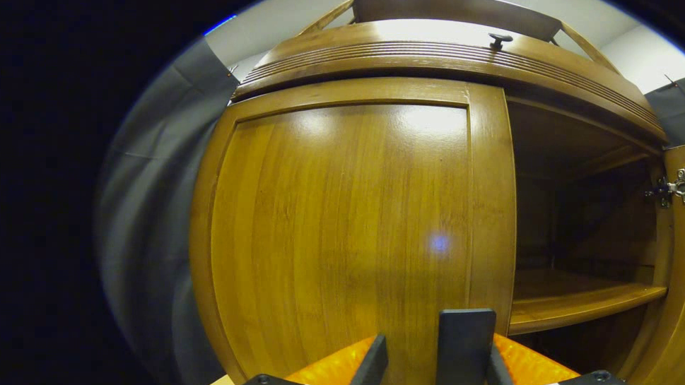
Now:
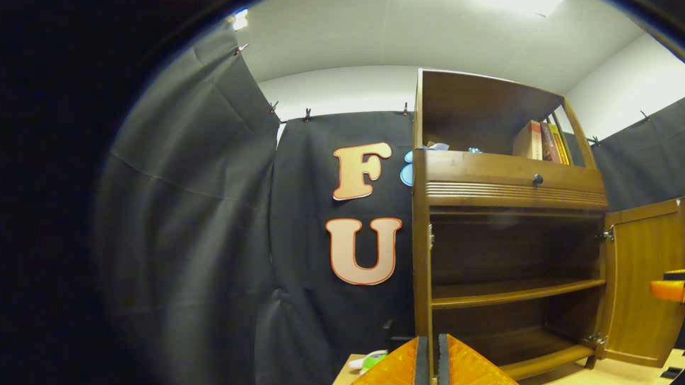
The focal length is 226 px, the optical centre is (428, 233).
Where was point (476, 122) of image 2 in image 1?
hidden
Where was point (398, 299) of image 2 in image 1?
hidden
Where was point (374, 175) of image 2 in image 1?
hidden
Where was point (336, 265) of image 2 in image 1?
hidden
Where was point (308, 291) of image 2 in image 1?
hidden
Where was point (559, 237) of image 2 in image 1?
[560, 204]
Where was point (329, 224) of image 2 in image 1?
hidden
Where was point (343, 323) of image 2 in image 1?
hidden
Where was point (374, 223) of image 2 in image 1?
hidden
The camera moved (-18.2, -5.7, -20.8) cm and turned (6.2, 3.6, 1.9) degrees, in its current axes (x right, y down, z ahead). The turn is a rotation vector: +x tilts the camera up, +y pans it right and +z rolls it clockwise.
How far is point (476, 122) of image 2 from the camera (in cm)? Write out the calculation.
Same point in image 1: hidden, so can't triangulate
Depth: about 88.0 cm
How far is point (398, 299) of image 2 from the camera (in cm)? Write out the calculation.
Same point in image 1: hidden, so can't triangulate
Depth: about 89.2 cm
